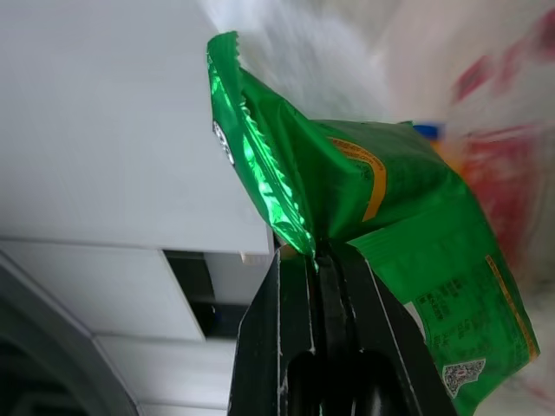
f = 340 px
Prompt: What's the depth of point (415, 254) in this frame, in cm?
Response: 11.8 cm

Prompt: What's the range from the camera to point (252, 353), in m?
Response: 0.060 m

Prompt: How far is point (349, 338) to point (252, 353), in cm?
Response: 1.8 cm

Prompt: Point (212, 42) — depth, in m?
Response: 0.093 m

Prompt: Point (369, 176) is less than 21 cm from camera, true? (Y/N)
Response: Y

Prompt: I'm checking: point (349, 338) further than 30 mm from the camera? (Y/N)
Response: Y

